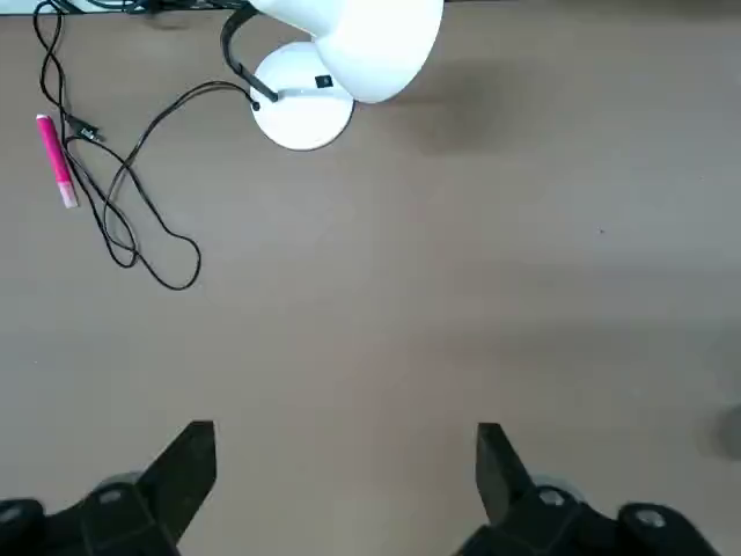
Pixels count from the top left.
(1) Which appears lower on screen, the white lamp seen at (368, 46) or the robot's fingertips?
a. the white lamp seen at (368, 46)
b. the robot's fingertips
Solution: b
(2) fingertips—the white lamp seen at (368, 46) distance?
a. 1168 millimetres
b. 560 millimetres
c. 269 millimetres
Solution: c
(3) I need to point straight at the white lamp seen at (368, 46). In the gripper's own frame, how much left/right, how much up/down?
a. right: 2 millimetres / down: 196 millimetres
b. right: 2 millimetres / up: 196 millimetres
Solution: b
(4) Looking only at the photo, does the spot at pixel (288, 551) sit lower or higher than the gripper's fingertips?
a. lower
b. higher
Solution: a
